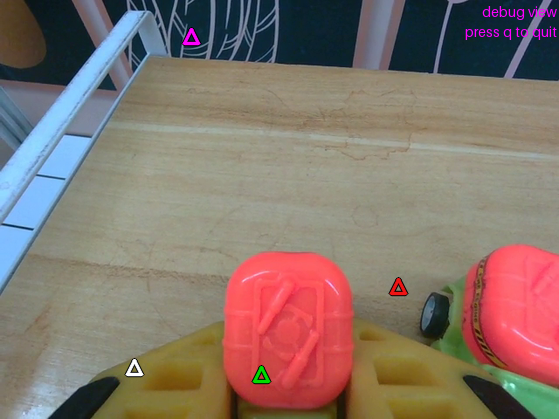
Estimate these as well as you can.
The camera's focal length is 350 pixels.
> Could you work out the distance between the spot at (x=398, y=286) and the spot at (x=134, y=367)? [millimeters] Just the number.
82
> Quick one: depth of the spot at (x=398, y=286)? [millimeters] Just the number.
114
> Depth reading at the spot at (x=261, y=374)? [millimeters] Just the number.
55
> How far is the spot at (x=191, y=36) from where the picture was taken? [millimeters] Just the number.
430
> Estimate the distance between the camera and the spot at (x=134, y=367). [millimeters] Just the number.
67
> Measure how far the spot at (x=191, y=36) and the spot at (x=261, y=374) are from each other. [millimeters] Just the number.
462
